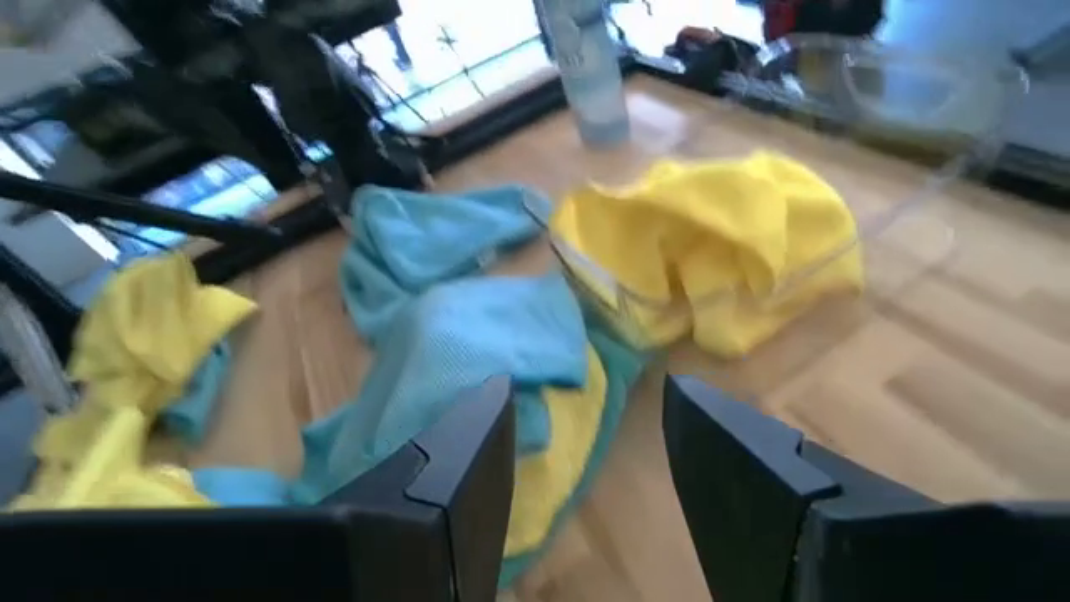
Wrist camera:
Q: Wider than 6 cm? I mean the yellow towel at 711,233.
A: Yep.
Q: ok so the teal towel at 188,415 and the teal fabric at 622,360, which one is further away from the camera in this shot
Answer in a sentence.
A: Of the teal towel at 188,415 and the teal fabric at 622,360, the one farther from the camera is the teal towel.
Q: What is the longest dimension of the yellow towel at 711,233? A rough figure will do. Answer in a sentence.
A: The maximum extent of the yellow towel at 711,233 is roughly 17 cm.
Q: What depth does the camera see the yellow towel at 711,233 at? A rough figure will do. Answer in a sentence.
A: In camera coordinates, the yellow towel at 711,233 has a depth of 34 cm.
